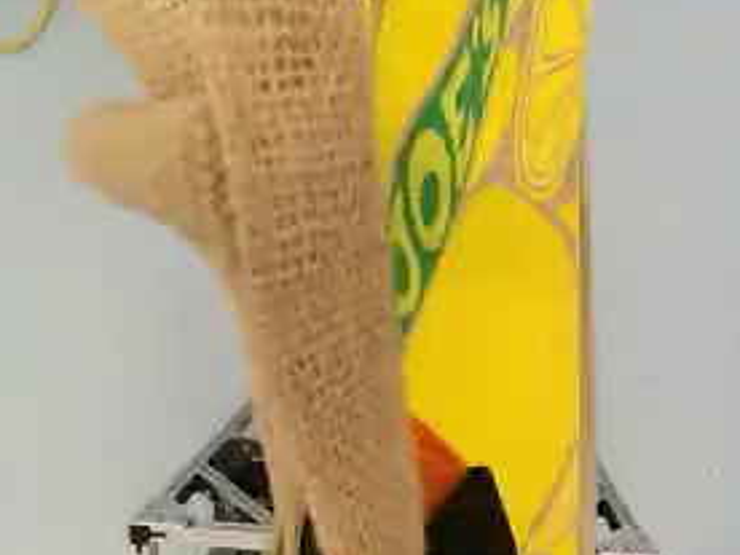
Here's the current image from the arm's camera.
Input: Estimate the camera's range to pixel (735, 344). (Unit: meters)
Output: 1.132 meters
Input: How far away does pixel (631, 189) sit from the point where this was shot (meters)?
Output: 1.118 meters
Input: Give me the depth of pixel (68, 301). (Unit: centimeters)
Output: 124.1 centimeters
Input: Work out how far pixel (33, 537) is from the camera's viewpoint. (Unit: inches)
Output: 51.8 inches
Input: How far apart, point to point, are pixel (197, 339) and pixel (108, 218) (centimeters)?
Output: 26.8 centimeters
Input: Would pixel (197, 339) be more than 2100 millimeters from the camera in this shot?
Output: No
